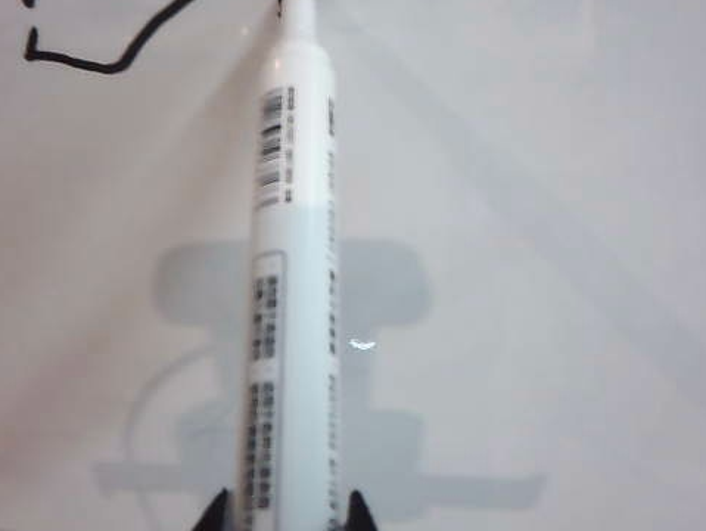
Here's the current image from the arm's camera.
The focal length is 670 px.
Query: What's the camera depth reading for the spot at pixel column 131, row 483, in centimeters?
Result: 37.0cm.
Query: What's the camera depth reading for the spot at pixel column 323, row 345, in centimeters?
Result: 10.1cm.
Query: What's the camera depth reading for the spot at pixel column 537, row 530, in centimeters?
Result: 33.0cm.
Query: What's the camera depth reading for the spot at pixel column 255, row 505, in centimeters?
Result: 8.9cm.
